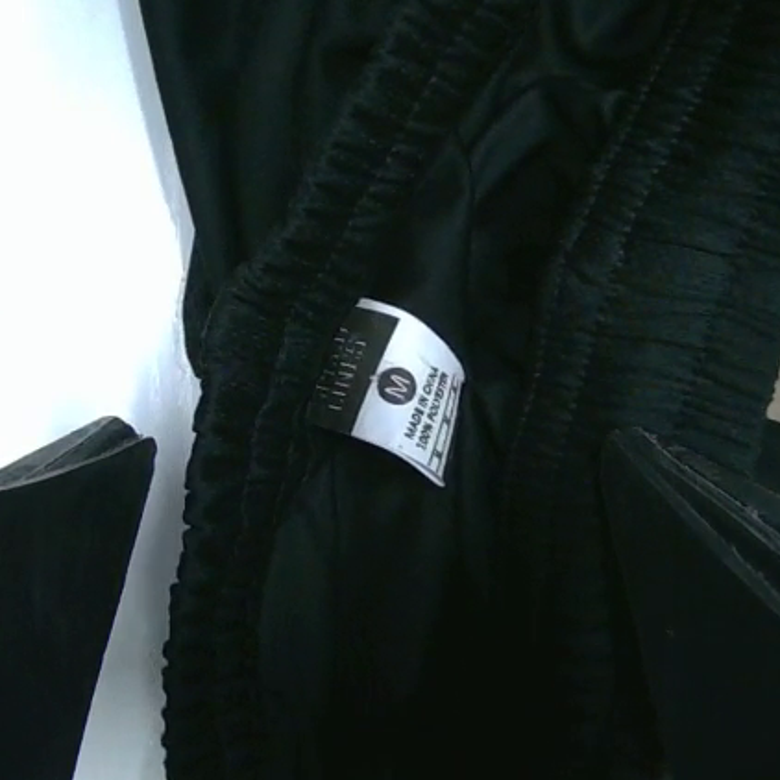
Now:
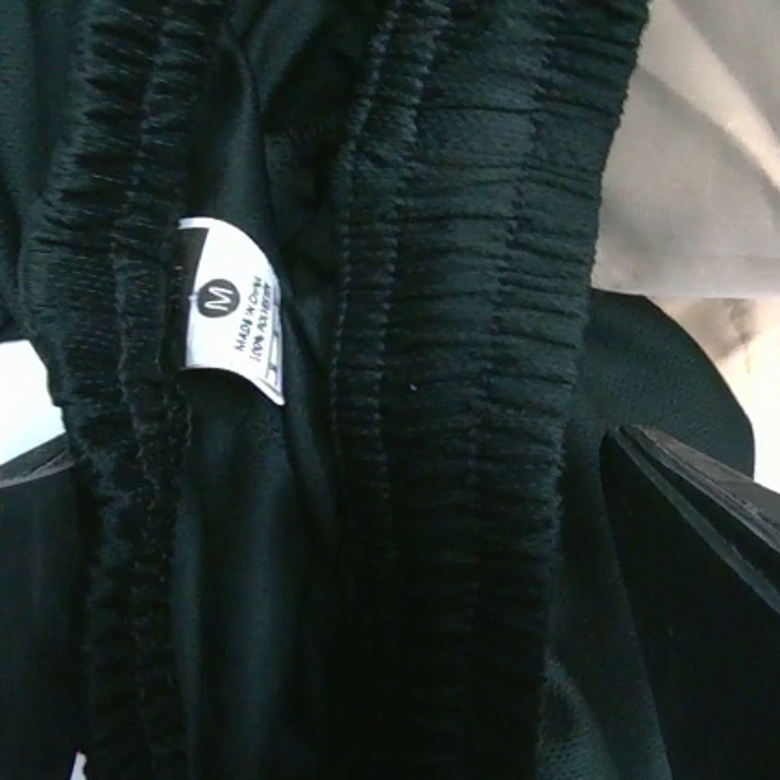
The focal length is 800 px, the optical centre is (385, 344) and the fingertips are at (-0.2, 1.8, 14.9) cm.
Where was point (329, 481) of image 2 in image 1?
[489, 552]
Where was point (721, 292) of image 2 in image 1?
out of view
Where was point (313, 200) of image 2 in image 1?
[509, 295]
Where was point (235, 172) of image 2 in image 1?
[435, 277]
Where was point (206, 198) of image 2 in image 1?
[402, 293]
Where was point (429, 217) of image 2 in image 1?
[625, 336]
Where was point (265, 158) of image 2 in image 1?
[476, 252]
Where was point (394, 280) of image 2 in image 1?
[583, 384]
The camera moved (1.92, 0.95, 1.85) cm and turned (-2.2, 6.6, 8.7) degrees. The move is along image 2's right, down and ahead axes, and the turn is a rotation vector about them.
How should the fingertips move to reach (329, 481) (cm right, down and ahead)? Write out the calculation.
Same point in image 1: (489, 552)
Lens distortion: small
Without the rotation = (489, 552) rotated by (2.2, -6.6, -8.7) degrees = (423, 507)
Disparity in x = 423 - 329 = 94 px
Pixels from centre = 423 - 385 = 38 px
Depth = (focal length · move right - pixels from centre · move ahead) / disparity = (800 · 1.92 - 38 · 1.85) / 94 = (1536 - 70.3) / 94 = 1465.7 / 94 = 15.6 cm
Right of the camera = (x - centre x) · depth / focal length = (329 - 385) · 15.6 / 800 = -1.1 cm
Down from the camera = (y - centre y) · depth / focal length = (481 - 344) · 15.6 / 800 = 2.7 cm
From the fingertips = (right, down, depth) - fingertips = (-1.1, 2.7, 15.6) - (-0.2, 1.8, 14.9) = (-0.9, 0.9, 0.7) cm
Between the fingers? maybe
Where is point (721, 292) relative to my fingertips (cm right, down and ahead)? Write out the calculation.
Same point in image 1: out of view, so can't triangulate
Estimated depth ≈ 14.8 cm
Right of the camera = (x - centre x) · depth / focal length = (721 - 385) · 14.8 / 800 = 6.2 cm
Down from the camera = (y - centre y) · depth / focal length = (292 - 344) · 14.8 / 800 = -1.0 cm
From the fingertips = (right, down, depth) - fingertips = (6.2, -1.0, 14.8) - (-0.2, 1.8, 14.9) = (6.4, -2.8, -0.1) cm
Between the fingers? no
